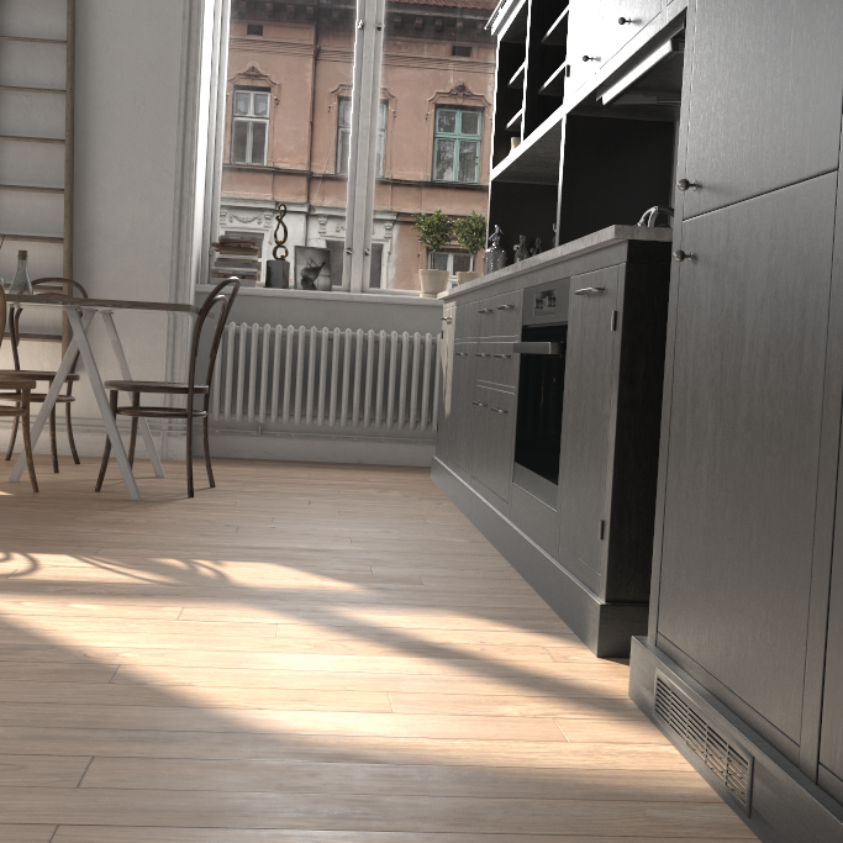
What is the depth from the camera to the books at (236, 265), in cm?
616.9
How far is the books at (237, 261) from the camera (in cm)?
616.4
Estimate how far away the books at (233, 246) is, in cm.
616.2
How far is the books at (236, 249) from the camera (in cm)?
616.3
